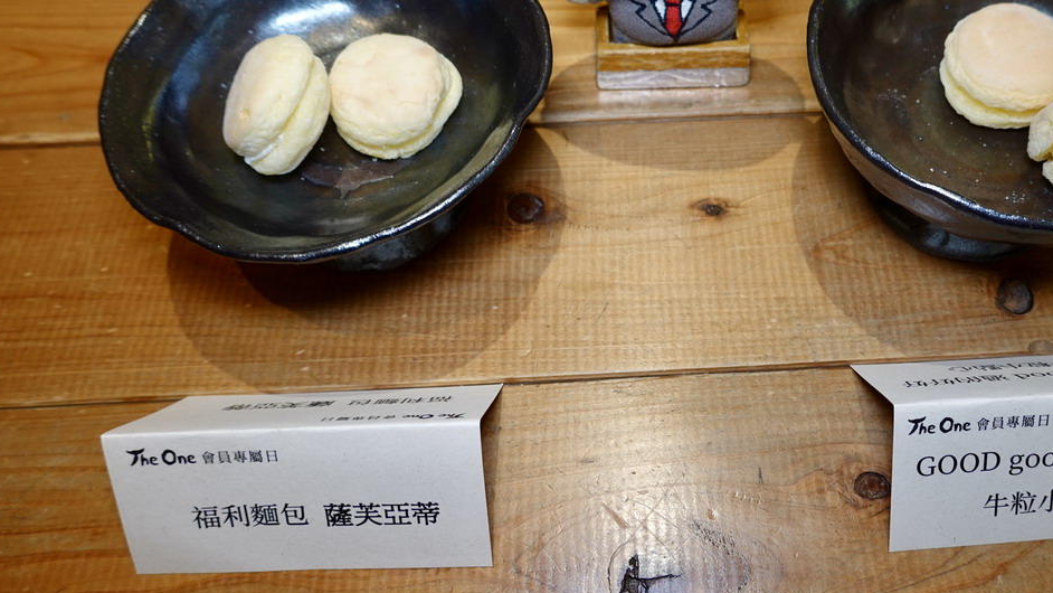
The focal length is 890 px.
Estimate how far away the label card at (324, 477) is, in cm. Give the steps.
Edge pixels: (113, 492), (485, 477)
Physical size ≈ 11.2 cm
Apparent size = √((485 - 113)² + (492 - 477)²) = 372 px
Distance from the camera = focal length · physical size / apparent size = 890 · 11.2 / 372 = 26.8 cm
